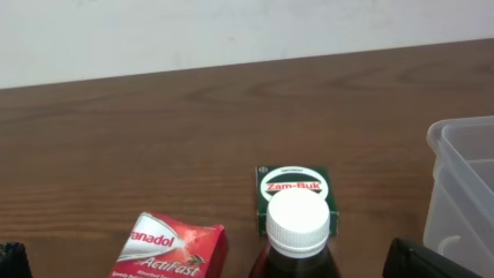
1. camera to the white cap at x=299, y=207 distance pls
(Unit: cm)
18.3 centimeters
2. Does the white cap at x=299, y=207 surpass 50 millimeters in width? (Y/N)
N
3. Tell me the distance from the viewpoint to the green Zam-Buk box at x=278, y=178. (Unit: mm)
329 millimeters
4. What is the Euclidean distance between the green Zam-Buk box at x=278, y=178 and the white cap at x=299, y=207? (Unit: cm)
14.7 centimeters
